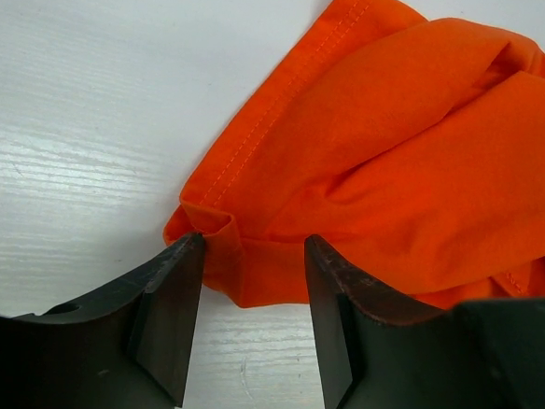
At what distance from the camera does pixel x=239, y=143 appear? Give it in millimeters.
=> Roughly 179 millimeters.
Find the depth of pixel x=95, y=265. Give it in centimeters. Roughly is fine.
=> Roughly 16 centimeters.
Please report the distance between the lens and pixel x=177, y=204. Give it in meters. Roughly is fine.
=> Approximately 0.17 meters.
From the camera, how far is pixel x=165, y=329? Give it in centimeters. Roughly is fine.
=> It's 10 centimeters away.
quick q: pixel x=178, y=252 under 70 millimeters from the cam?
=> No.
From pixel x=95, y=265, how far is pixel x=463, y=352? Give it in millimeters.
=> Roughly 156 millimeters.
